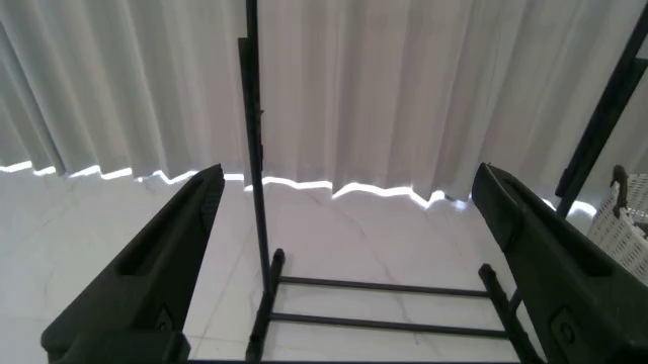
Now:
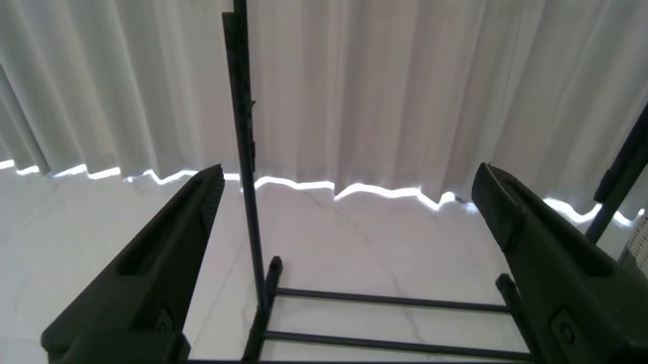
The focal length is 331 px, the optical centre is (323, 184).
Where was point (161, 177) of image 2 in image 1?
[170, 177]
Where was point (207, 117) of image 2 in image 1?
[213, 121]
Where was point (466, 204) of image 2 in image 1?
[455, 202]
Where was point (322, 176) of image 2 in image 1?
[320, 176]
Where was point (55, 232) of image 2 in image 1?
[74, 227]
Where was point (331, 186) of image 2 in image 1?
[329, 185]
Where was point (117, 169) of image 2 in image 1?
[129, 170]
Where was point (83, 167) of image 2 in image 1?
[96, 168]
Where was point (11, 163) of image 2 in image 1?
[29, 164]
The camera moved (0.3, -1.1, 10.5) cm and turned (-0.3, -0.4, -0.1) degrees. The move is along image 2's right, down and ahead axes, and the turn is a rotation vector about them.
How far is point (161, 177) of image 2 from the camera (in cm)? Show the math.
Match in image 1: (170, 177)
Lens distortion: small
Without the rotation = (170, 177) rotated by (0.3, 0.4, 0.1) degrees = (173, 175)
Parallax in x = 173 - 161 = 12 px
Pixels from centre = 173 - 323 = -150 px
Depth = (focal length × move right - pixels from centre × move ahead) / parallax = (331 × 0.3 - (-150) × 10.5) / 12 = (99.3 - (-1575)) / 12 = 1674.3 / 12 = 139.5 cm
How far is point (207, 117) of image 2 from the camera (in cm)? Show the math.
Match in image 1: (213, 121)
Lens distortion: small
Without the rotation = (213, 121) rotated by (0.3, 0.4, 0.1) degrees = (216, 119)
Parallax in x = 216 - 207 = 9 px, too small to triangulate
Depth ≈ 128.5 cm
